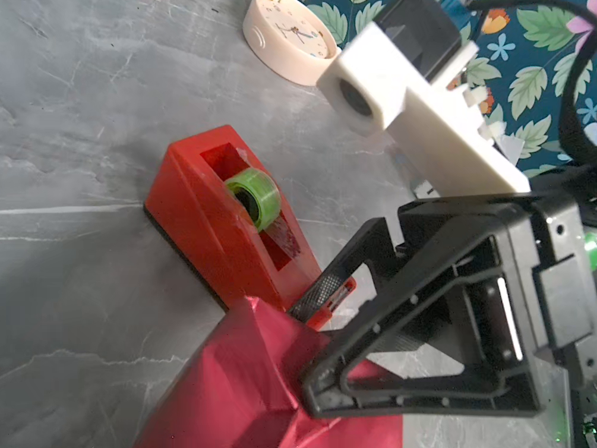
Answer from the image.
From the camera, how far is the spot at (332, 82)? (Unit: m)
0.16 meters
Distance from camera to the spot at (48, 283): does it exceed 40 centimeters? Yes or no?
no
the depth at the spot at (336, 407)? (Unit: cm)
13 centimeters
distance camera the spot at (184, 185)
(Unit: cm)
26 centimeters
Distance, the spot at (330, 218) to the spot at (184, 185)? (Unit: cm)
18 centimeters
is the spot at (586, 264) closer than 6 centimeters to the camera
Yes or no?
no
